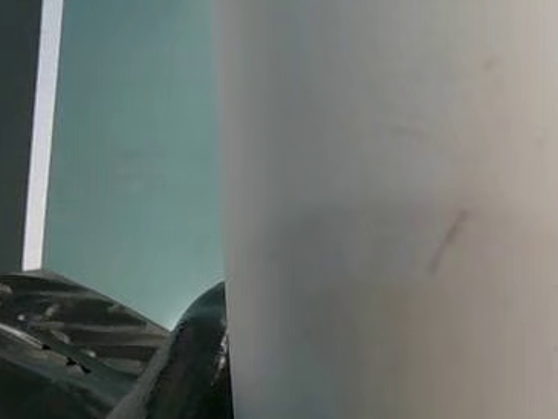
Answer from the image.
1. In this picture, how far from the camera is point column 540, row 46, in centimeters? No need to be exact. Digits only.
5
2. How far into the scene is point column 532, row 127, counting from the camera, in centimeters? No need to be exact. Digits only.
5
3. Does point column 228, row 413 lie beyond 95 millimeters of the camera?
no
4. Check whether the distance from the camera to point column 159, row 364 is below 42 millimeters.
no
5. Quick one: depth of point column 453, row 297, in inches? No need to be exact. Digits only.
2
